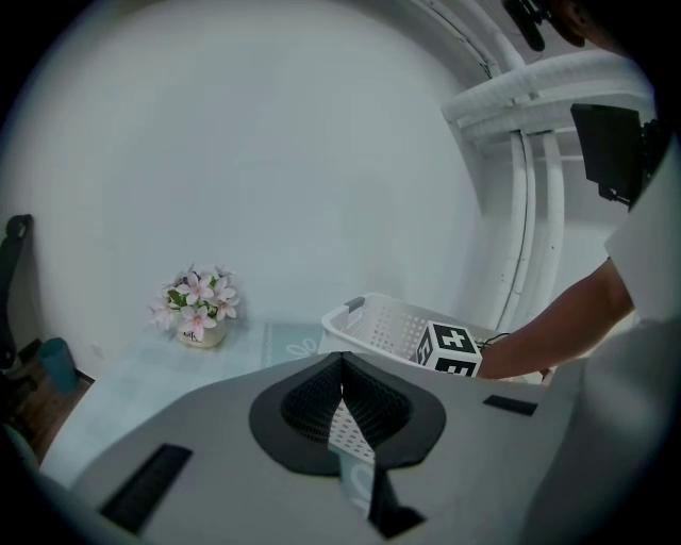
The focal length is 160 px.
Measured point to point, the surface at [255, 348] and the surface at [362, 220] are 55.0 centimeters apart.
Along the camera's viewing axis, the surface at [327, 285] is 59.1 centimeters out.
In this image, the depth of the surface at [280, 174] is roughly 44.8 centimeters.
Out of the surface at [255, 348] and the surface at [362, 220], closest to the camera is the surface at [255, 348].
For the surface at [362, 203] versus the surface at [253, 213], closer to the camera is the surface at [253, 213].
